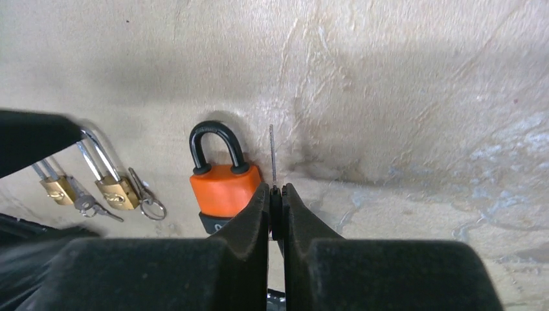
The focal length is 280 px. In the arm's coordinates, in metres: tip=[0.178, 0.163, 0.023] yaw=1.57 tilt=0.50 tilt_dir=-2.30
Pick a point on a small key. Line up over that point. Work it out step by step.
Small key: pixel (98, 207)
Where the gripper would land: (287, 172)
Error right in the picture ~ -0.188 m
Error up in the picture ~ -0.086 m
Picture right, in the arm's axes = (cos(yaw), sin(yaw)) = (cos(1.57), sin(1.57)) = (0.001, 1.000)
Picture up, in the arm's axes = (-sin(yaw), cos(yaw)) = (-1.000, 0.001)
Move = error right * picture right + error up * picture up = -0.188 * (0.001, 1.000) + (-0.086) * (-1.000, 0.001) = (0.086, -0.188) m
Target = tip + move = (0.178, 0.163) + (0.086, -0.188) = (0.264, -0.025) m
Length of the move = sqrt(0.086**2 + (-0.188)**2) = 0.207 m
Already lined up (within 0.02 m)? 0.207 >= 0.02, so no
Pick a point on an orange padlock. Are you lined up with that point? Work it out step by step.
Orange padlock: pixel (223, 184)
Where the gripper would land: (287, 172)
Error right in the picture ~ -0.031 m
Error up in the picture ~ -0.004 m
Picture right, in the arm's axes = (cos(yaw), sin(yaw)) = (cos(1.57), sin(1.57)) = (0.001, 1.000)
Picture up, in the arm's axes = (-sin(yaw), cos(yaw)) = (-1.000, 0.001)
Move = error right * picture right + error up * picture up = -0.031 * (0.001, 1.000) + (-0.004) * (-1.000, 0.001) = (0.004, -0.031) m
Target = tip + move = (0.178, 0.163) + (0.004, -0.031) = (0.182, 0.132) m
Length of the move = sqrt(0.004**2 + (-0.031)**2) = 0.031 m
Lined up (within 0.02 m)? 0.031 >= 0.02, so no
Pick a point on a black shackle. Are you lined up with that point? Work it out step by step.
Black shackle: pixel (208, 126)
Where the gripper would land: (287, 172)
Error right in the picture ~ -0.042 m
Error up in the picture ~ 0.026 m
Picture right, in the arm's axes = (cos(yaw), sin(yaw)) = (cos(1.57), sin(1.57)) = (0.001, 1.000)
Picture up, in the arm's axes = (-sin(yaw), cos(yaw)) = (-1.000, 0.001)
Move = error right * picture right + error up * picture up = -0.042 * (0.001, 1.000) + 0.026 * (-1.000, 0.001) = (-0.026, -0.042) m
Target = tip + move = (0.178, 0.163) + (-0.026, -0.042) = (0.152, 0.121) m
Length of the move = sqrt((-0.026)**2 + (-0.042)**2) = 0.049 m
Lined up (within 0.02 m)? 0.049 >= 0.02, so no
